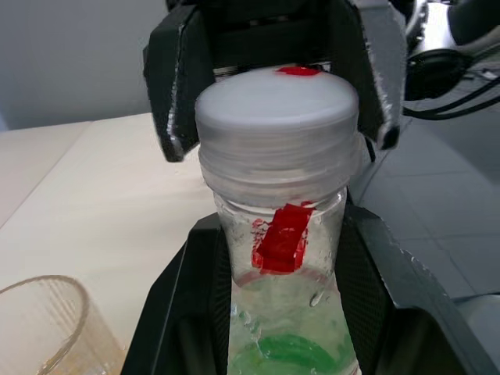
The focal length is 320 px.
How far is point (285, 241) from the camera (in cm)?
6.7
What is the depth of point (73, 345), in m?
0.137
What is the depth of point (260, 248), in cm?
7.0
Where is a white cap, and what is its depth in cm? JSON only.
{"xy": [280, 140], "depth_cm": 5.5}
